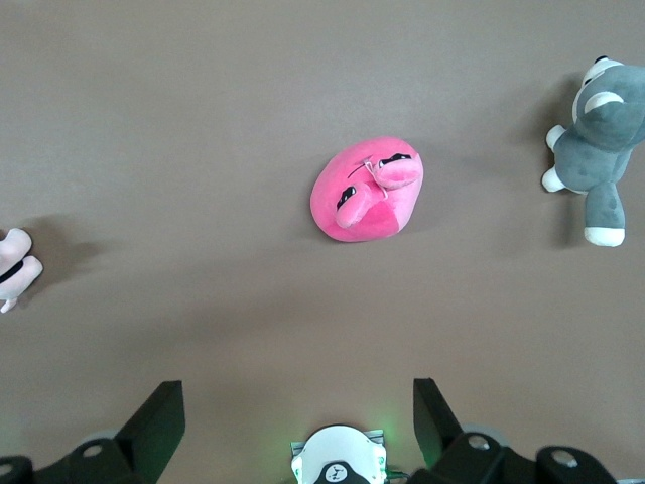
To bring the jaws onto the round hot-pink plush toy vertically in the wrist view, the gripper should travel 87 mm up.
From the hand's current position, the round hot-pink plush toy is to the right.
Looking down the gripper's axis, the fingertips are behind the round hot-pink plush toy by 356 mm.
